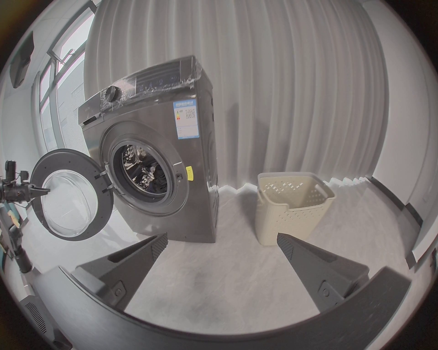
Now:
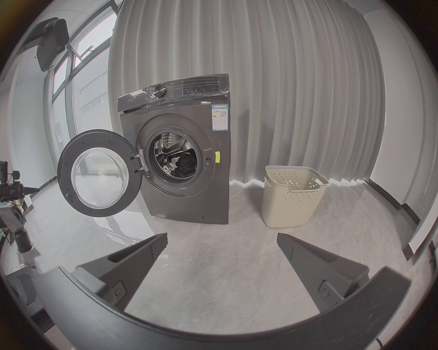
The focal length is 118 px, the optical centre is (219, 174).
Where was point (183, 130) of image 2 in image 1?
[144, 140]
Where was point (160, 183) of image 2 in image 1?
[133, 201]
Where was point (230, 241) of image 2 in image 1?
[217, 263]
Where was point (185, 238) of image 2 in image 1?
[168, 259]
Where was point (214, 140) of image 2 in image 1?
[182, 151]
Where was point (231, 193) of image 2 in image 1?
[221, 201]
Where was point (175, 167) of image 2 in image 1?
[153, 178]
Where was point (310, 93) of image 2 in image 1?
[311, 82]
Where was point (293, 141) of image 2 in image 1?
[291, 140]
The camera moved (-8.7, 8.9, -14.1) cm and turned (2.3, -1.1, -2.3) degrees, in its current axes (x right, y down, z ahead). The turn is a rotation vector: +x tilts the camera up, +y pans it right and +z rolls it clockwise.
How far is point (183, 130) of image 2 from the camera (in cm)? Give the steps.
Match in image 1: (144, 140)
Lens distortion: too large to triangulate
Estimated depth ≈ 51.4 cm
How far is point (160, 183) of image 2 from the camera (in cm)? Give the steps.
Match in image 1: (133, 201)
Lens distortion: too large to triangulate
Estimated depth ≈ 66.2 cm
